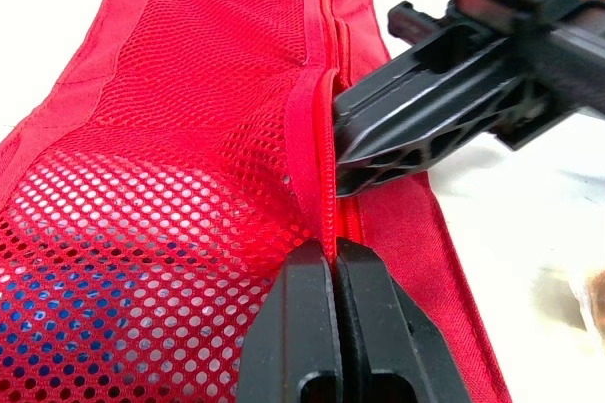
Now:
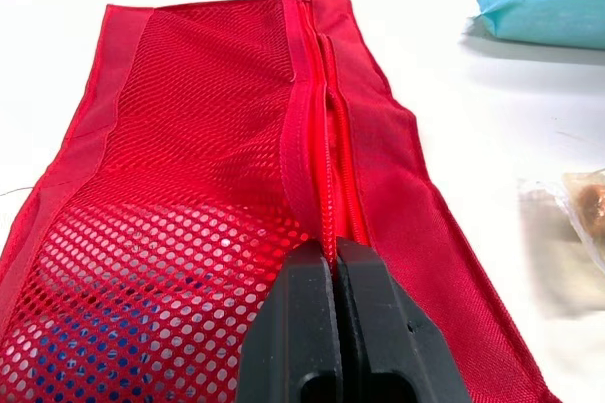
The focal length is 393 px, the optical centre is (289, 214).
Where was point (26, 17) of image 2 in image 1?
out of view
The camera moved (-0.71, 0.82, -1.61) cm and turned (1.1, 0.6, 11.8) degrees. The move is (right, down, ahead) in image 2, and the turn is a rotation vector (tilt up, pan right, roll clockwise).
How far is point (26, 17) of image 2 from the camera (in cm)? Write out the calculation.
In image 1: out of view, so can't triangulate
Estimated depth ≈ 30.3 cm
